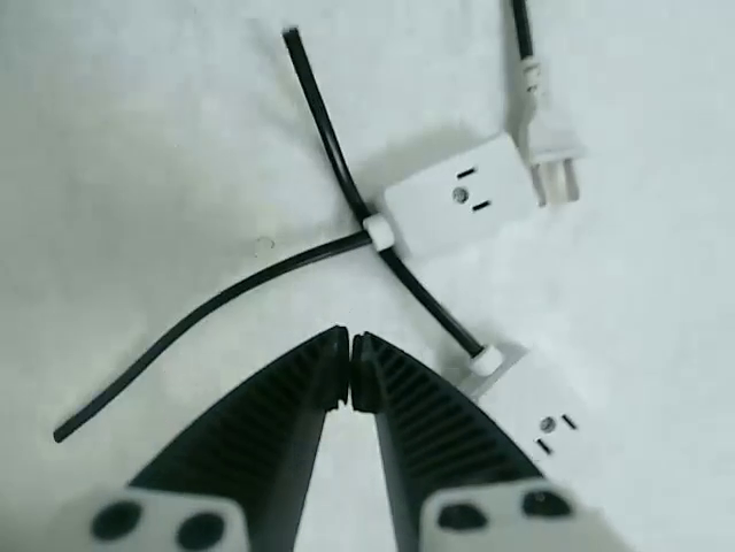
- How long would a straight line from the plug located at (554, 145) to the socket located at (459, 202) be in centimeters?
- 4.1cm
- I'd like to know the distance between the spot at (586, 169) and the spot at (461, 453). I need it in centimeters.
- 15.0cm
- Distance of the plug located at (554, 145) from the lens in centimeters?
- 18.6cm
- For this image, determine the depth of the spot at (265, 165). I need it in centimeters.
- 19.0cm
